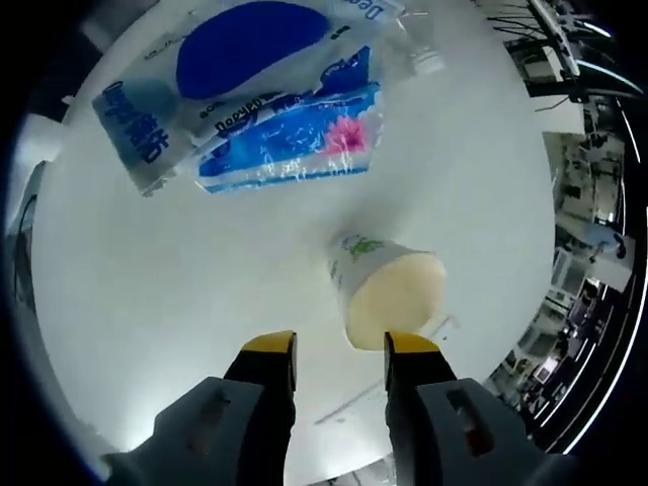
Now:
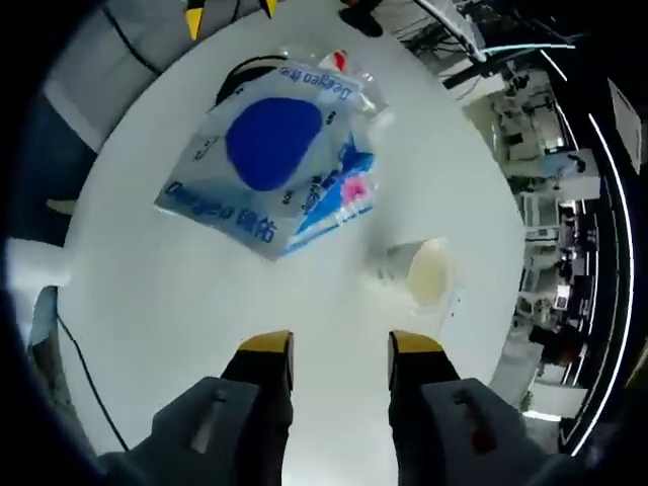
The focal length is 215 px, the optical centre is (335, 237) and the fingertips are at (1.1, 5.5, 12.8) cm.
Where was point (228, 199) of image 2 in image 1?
[149, 104]
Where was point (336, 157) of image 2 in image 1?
[319, 75]
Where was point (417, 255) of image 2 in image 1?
[393, 265]
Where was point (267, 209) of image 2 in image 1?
[172, 118]
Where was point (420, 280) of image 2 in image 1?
[389, 298]
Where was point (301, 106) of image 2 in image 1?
[303, 13]
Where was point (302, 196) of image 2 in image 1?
[229, 111]
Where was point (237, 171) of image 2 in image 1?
[176, 73]
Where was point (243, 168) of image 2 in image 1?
[184, 70]
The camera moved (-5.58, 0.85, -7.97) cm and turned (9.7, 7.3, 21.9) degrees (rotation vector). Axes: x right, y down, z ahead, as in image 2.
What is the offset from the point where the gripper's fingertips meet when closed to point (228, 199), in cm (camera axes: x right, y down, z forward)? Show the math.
In image 1: (149, 104)
Lens distortion: too large to triangulate
Depth by eye ≈ 13.6 cm
Right of the camera ≈ -7.5 cm
Down from the camera ≈ -2.7 cm
Offset = (right, down, depth) − fingertips = (-7.5, -2.7, 13.6) − (1.1, 5.5, 12.8) = (-8.6, -8.2, 0.8) cm
Between the fingers? no
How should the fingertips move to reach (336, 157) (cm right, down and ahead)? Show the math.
In image 1: (319, 75)
Lens distortion: too large to triangulate
Depth by eye ≈ 19.0 cm
Right of the camera ≈ 0.1 cm
Down from the camera ≈ -7.4 cm
Offset = (right, down, depth) − fingertips = (0.1, -7.4, 19.0) − (1.1, 5.5, 12.8) = (-1.0, -12.9, 6.2) cm
Between the fingers? no
